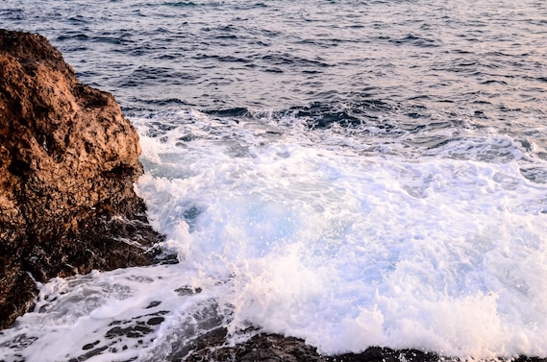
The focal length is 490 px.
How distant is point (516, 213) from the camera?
5.67 meters

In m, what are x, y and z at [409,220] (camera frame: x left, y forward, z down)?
(-1.54, 5.51, 0.45)

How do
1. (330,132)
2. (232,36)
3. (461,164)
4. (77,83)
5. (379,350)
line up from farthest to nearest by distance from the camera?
(232,36) > (330,132) > (461,164) > (77,83) > (379,350)

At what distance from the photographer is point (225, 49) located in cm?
1509

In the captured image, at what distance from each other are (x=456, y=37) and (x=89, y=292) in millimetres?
15329

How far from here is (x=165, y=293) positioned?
444cm

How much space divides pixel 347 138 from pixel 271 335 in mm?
5057

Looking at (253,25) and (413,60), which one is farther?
(253,25)

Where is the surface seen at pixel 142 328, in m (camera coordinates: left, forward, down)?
(1.08, 4.01, 1.22)

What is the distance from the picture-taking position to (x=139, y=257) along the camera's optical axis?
193 inches

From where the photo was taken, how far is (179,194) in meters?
6.10

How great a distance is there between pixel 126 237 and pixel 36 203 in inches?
39.9

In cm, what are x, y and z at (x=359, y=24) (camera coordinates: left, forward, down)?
(-331, 1875, -607)

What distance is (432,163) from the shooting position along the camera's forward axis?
717 cm

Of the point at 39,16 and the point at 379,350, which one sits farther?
the point at 39,16

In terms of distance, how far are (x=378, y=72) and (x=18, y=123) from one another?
983cm

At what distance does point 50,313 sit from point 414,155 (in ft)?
18.4

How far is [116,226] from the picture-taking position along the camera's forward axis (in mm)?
5070

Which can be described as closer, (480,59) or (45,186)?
(45,186)

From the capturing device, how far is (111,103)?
5.35 m

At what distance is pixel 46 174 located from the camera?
14.4 ft

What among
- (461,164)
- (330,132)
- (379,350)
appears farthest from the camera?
(330,132)

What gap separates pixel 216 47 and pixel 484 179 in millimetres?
10839
